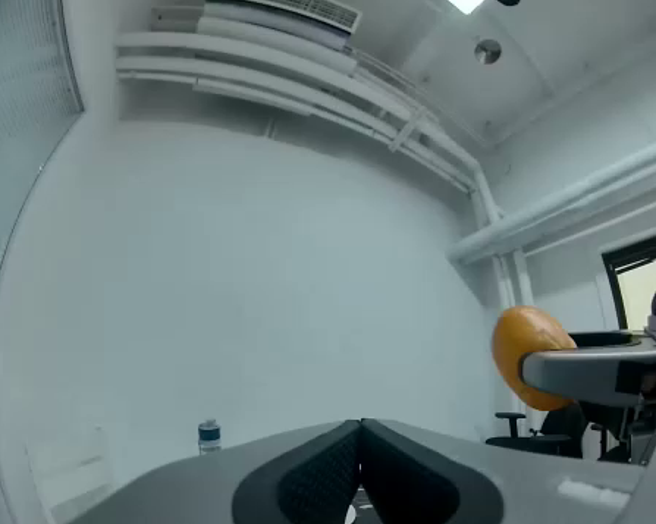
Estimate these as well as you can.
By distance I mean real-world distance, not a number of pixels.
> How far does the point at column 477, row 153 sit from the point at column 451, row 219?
0.91 metres
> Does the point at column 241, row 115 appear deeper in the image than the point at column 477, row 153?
no
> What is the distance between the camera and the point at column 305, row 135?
1.74 metres
